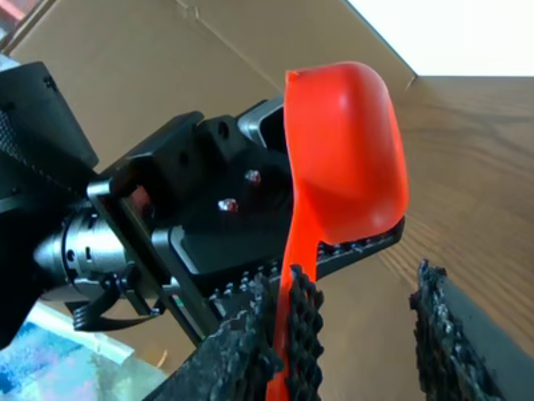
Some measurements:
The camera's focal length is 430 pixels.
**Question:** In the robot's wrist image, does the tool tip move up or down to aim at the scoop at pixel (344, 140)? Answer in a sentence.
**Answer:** Move up in the image.

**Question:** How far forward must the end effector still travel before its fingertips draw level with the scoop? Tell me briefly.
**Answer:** Estimated 4.6 centimetres.

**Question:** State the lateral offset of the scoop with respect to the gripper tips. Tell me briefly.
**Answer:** Maybe 0.3 centimetres to the right.

